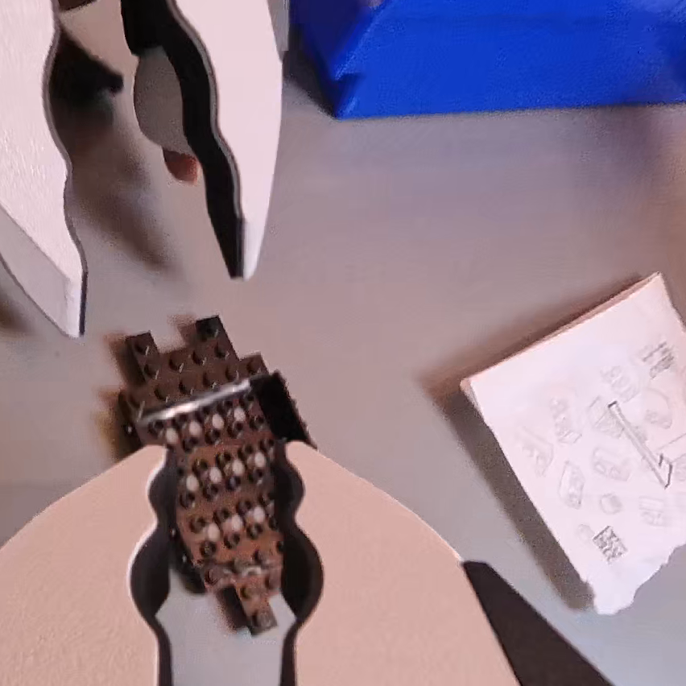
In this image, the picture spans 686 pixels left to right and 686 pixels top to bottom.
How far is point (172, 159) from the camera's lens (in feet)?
0.725

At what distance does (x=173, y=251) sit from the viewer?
0.224 metres

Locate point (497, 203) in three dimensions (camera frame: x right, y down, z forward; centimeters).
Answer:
(6.1, -5.4, 31.4)

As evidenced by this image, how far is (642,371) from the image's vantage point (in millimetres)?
298

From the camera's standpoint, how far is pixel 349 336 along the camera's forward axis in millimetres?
242

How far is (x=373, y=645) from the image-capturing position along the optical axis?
77 millimetres

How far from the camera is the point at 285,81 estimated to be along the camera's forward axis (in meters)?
0.288

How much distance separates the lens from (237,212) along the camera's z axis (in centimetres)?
18.8

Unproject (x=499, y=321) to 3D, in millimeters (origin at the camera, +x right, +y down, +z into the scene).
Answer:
(59, -5, 281)

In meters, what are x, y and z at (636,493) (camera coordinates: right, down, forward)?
(0.107, 0.059, 0.260)

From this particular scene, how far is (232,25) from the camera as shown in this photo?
0.582ft

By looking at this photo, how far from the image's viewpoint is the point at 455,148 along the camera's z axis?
1.042 feet
